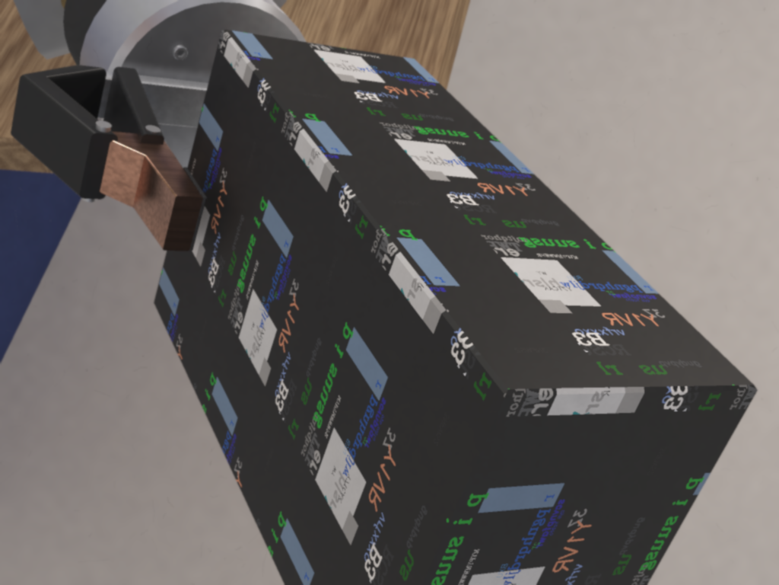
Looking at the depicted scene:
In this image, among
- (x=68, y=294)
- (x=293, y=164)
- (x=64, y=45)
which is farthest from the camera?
(x=68, y=294)

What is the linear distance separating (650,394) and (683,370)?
1.4cm

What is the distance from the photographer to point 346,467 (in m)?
0.257

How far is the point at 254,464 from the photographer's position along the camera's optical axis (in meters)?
0.301

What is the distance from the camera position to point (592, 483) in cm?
23.4

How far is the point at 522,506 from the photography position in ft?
0.749

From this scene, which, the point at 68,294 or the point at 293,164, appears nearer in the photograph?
the point at 293,164

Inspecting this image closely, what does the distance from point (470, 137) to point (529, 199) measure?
0.034 meters

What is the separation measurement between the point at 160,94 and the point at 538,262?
182mm

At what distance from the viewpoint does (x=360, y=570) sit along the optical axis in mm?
251

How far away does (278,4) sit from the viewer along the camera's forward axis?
72.8cm

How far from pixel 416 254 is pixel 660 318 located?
5.7cm

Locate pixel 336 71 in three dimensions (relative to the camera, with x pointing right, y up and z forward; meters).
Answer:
(-0.015, 0.063, 0.328)

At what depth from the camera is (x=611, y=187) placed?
5.182 feet

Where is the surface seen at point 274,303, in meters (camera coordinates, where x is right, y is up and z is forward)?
(-0.029, -0.003, 0.293)

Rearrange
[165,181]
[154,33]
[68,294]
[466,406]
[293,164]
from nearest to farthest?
[466,406] < [293,164] < [165,181] < [154,33] < [68,294]

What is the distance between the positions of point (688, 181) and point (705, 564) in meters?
0.556

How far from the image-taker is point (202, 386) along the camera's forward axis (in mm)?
334

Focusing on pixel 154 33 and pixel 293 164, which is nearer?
pixel 293 164

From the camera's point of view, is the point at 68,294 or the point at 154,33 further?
the point at 68,294

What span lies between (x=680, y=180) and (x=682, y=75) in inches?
8.16

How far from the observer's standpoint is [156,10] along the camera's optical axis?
0.382 metres

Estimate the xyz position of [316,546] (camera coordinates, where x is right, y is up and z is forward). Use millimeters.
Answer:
(-17, -59, 269)
